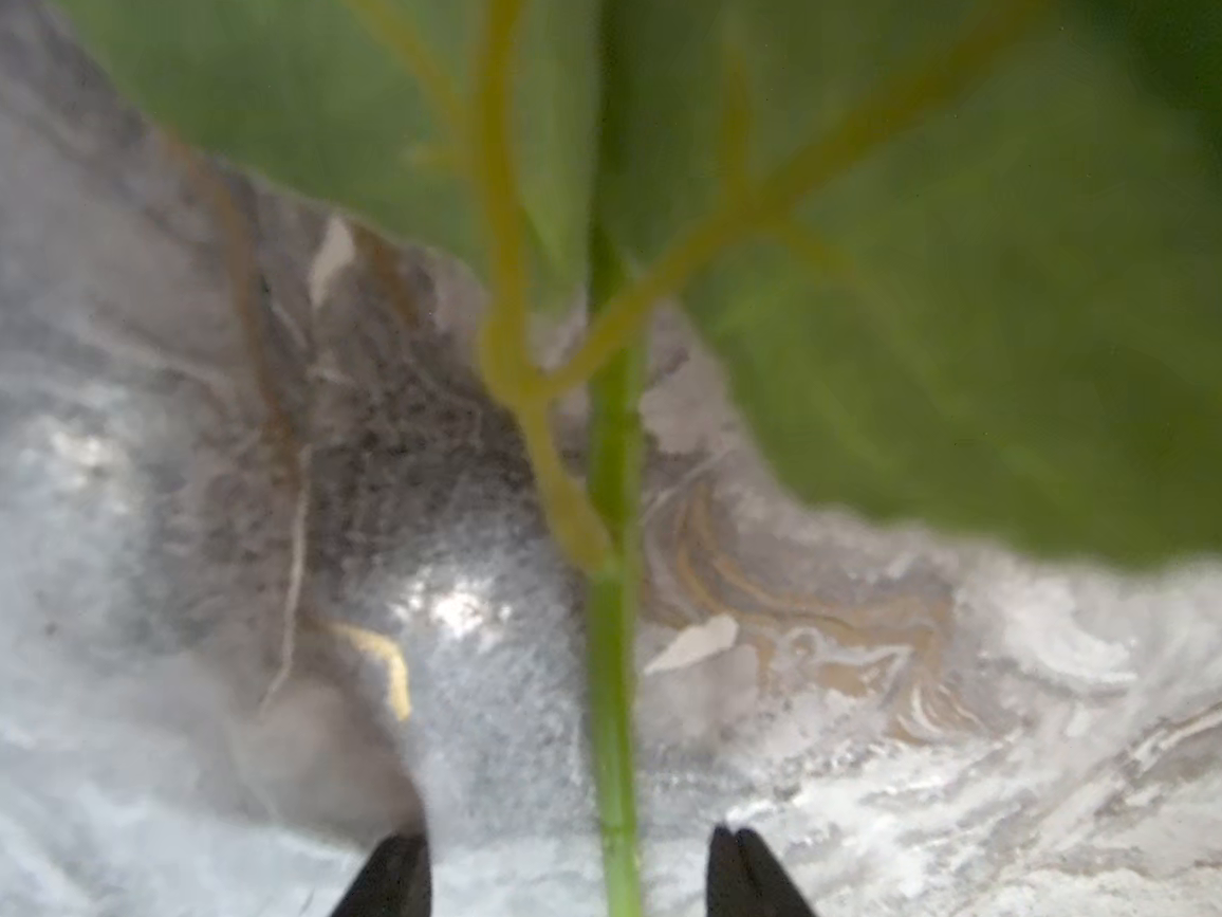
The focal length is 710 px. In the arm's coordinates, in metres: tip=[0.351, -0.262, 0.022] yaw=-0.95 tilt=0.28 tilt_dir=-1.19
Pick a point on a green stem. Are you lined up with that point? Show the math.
Green stem: pixel (617, 384)
Going straight down, the gripper lands at: (554, 806)
Offset right in the picture ≈ 0.007 m
Offset up in the picture ≈ 0.061 m
Picture right, in the arm's axes = (cos(yaw), sin(yaw)) = (cos(-0.95), sin(-0.95)) = (0.582, -0.813)
Picture up, in the arm's axes = (-sin(yaw), cos(yaw)) = (0.813, 0.582)
Move = offset right * picture right + offset up * picture up = 0.007 * (0.582, -0.813) + 0.061 * (0.813, 0.582) = (0.054, 0.030) m
New position = tip + move = (0.351, -0.262) + (0.054, 0.030) = (0.405, -0.232) m
Distance to move = sqrt(0.054^2 + 0.030^2) = 0.062 m
Lined up (within 0.02 m)? 0.062 >= 0.02, so no
